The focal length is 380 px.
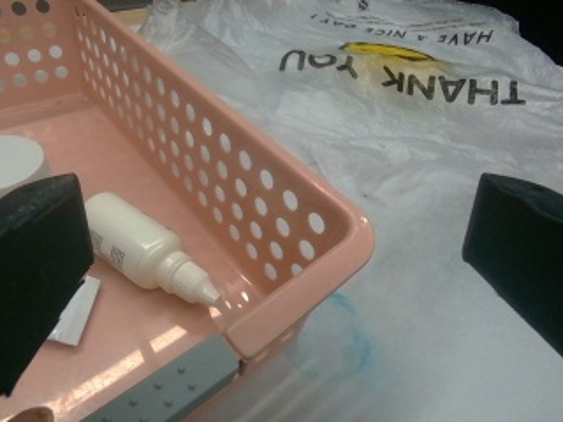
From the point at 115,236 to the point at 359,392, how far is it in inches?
5.30

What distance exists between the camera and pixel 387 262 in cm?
23.1

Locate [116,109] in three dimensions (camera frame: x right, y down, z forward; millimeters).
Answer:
(-116, -71, 263)

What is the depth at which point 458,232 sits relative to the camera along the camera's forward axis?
25.7 cm

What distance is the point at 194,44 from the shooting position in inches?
15.36

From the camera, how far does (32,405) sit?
0.485 feet

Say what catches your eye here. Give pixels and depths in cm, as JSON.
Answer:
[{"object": "white dropper bottle", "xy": [136, 252], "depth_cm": 17.4}]

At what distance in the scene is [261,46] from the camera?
395 millimetres

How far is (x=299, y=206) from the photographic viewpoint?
0.15 meters

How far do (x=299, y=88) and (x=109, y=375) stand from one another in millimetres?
278

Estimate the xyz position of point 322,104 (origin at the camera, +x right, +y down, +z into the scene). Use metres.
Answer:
(0.036, -0.093, 0.337)

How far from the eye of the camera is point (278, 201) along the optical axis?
0.16 meters

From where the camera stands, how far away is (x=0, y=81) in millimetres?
260

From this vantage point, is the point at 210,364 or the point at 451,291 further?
the point at 451,291

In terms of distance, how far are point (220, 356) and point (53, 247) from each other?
1.83 inches

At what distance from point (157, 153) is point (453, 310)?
196 millimetres

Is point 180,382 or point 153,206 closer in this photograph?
point 180,382

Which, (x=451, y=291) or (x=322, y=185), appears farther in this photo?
(x=451, y=291)
